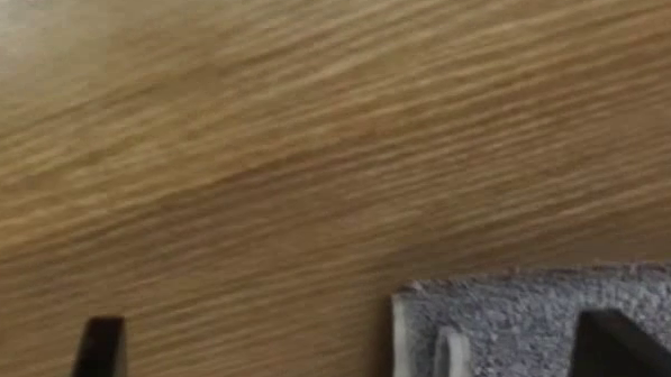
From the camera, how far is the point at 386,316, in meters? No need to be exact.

Approximately 0.32 m.

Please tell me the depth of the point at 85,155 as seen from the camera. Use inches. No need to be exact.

That's 12 in.

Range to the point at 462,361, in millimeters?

Approximately 288 mm.

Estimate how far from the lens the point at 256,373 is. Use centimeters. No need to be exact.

About 31 cm.

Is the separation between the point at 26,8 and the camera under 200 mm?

nope

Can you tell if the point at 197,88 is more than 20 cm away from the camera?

yep

